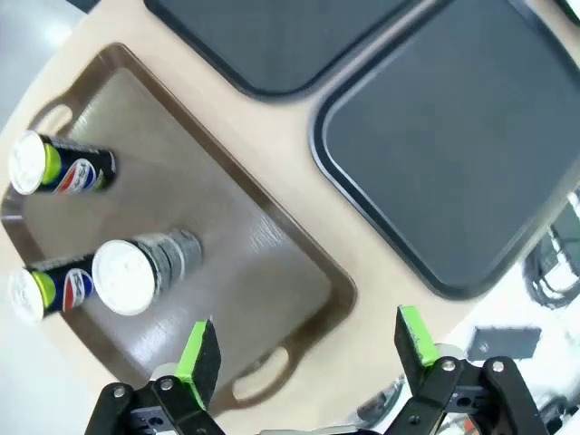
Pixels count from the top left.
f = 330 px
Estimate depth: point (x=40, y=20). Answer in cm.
53.1 centimeters.
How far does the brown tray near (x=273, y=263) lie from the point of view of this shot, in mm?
319 millimeters.
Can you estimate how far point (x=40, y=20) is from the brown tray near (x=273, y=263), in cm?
84.6 centimeters.
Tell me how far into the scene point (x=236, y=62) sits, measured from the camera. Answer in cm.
30.3 centimeters.
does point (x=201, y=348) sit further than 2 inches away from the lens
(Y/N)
Y.
